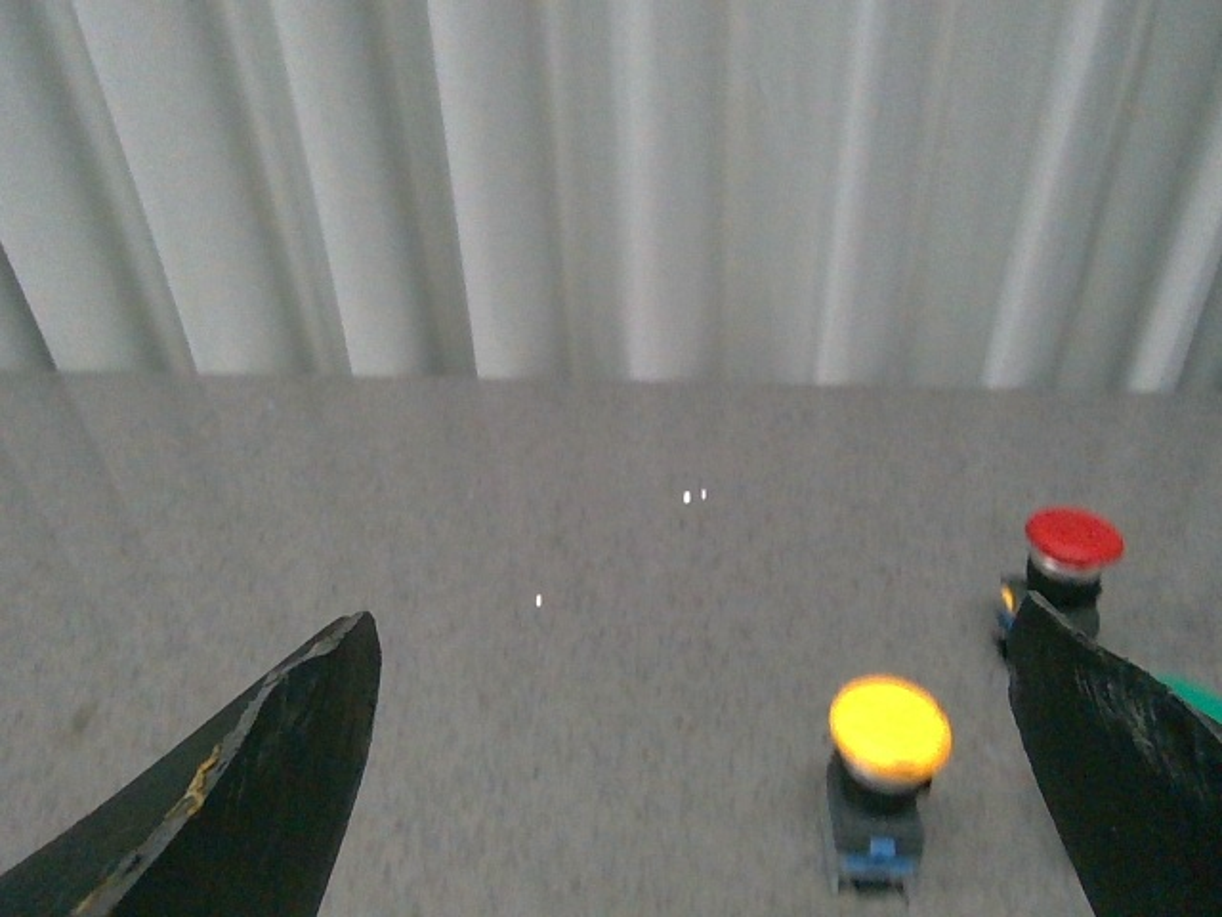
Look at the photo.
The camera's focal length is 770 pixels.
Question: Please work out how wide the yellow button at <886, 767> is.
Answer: 3.9 cm

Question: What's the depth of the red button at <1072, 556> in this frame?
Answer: 31.8 cm

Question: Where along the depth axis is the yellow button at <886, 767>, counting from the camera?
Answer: 24.0 cm

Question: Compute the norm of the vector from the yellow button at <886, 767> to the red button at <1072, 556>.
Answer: 14.4 cm

